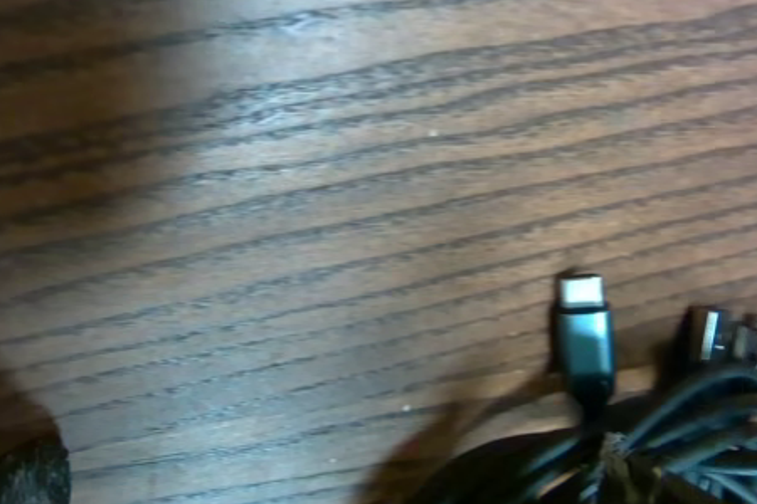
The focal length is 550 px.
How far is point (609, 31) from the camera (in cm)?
10.2
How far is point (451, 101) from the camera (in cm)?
9.6
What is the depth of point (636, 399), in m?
0.12
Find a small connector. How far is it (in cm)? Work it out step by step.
Pixel: (582, 335)
Endpoints: (557, 346), (613, 343)
Apparent size = √((613 - 557)² + (346 - 343)²) = 56 px
Physical size ≈ 1.2 cm
Depth = focal length × physical size / apparent size = 550 × 1.2 / 56 = 11.8 cm
